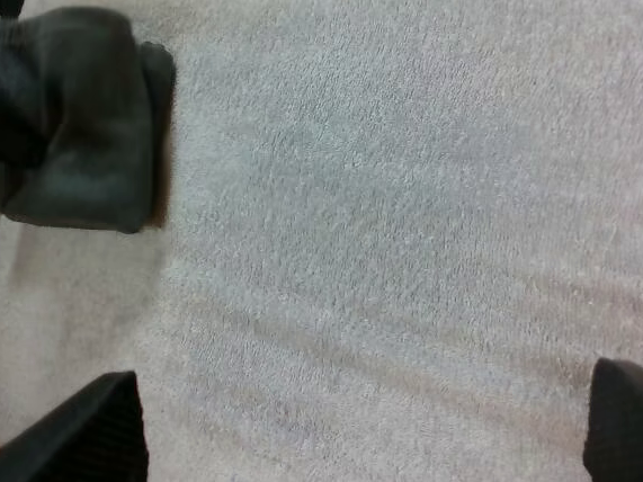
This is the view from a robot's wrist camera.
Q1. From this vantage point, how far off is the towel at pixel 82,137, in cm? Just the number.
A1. 50.6

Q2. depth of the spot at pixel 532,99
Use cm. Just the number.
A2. 38.3

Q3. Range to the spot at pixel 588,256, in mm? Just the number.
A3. 345

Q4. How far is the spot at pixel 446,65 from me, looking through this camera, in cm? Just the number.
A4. 41.7

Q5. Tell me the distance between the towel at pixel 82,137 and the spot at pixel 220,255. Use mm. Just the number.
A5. 138

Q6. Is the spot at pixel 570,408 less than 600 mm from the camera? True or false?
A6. True

